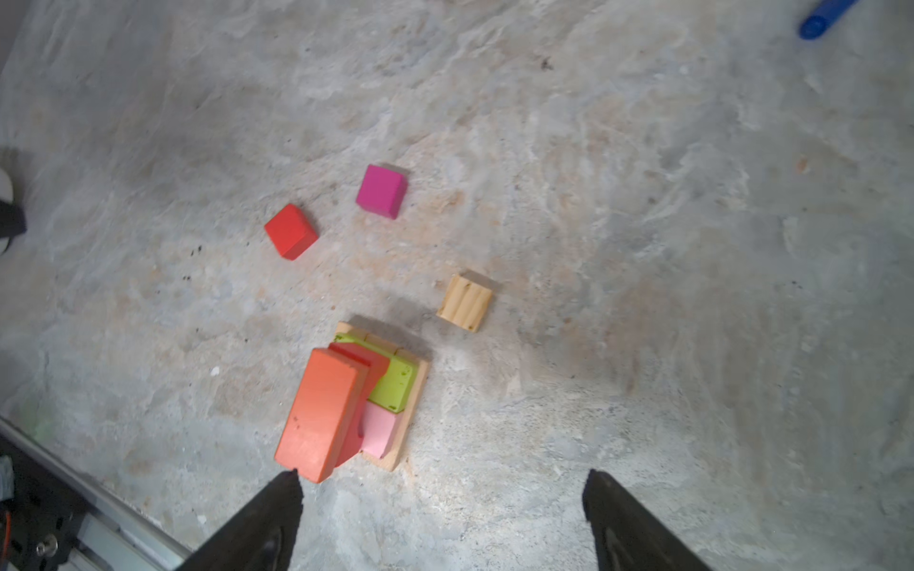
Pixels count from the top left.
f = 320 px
The orange brick at (324, 410), when compared with the small tan block at (465, 302) in the photo, sits on the left.
The magenta cube at (381, 191) is the target; the vertical direction the orange brick at (324, 410) needs to travel in the image is up.
Sliding the small tan block at (465, 302) over to the magenta cube at (381, 191) would move it in the image in this vertical direction: up.
